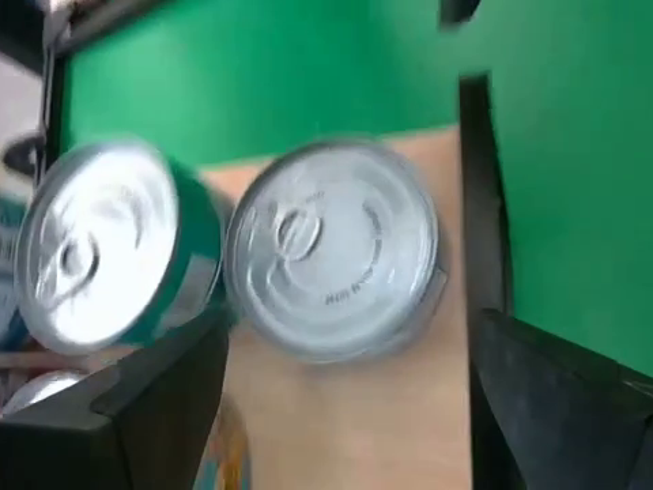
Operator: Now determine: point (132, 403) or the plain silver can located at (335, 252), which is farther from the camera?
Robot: The plain silver can located at (335, 252)
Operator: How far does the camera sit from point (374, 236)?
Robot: Around 15.3cm
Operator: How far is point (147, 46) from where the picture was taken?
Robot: Around 51.2cm
